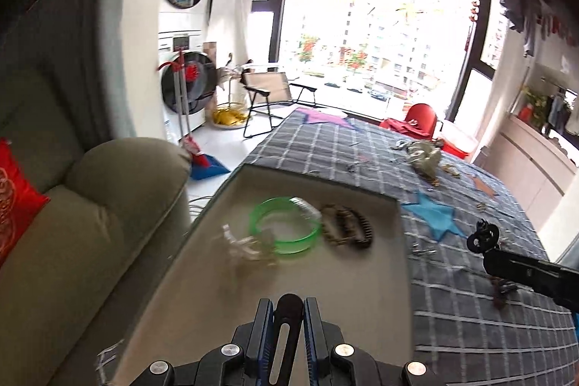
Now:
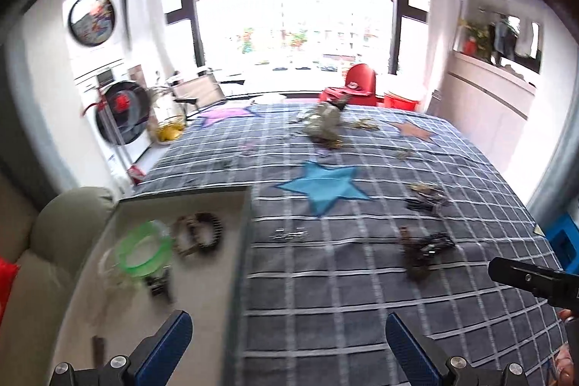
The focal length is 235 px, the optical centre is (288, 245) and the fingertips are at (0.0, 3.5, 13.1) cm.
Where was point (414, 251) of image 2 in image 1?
[497, 287]
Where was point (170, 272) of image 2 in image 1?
[318, 256]
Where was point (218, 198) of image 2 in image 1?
[364, 199]
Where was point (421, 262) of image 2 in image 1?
[502, 296]
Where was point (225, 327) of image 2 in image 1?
[410, 324]
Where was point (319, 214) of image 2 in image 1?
[437, 240]
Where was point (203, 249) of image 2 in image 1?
[357, 243]
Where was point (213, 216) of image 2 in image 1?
[359, 214]
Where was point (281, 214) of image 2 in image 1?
[411, 231]
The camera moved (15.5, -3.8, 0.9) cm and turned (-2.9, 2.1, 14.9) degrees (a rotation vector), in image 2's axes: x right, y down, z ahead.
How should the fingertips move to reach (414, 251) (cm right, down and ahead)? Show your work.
Match in image 1: (497, 287)
Lens distortion: too large to triangulate
Depth ≈ 22.4 cm
Right of the camera ≈ 13.4 cm
Down from the camera ≈ 0.7 cm
Offset = (right, down, depth) - fingertips = (13.4, 0.7, 22.4) - (0.0, 3.5, 13.1) = (13.4, -2.8, 9.3) cm
Would closing now pinch that exact spot? no
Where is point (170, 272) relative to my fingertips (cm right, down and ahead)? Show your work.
Match in image 1: (318, 256)
Lens distortion: too large to triangulate
Depth ≈ 23.3 cm
Right of the camera ≈ -12.9 cm
Down from the camera ≈ 2.9 cm
Offset = (right, down, depth) - fingertips = (-12.9, 2.9, 23.3) - (0.0, 3.5, 13.1) = (-12.9, -0.6, 10.2) cm
Would closing now pinch that exact spot? no
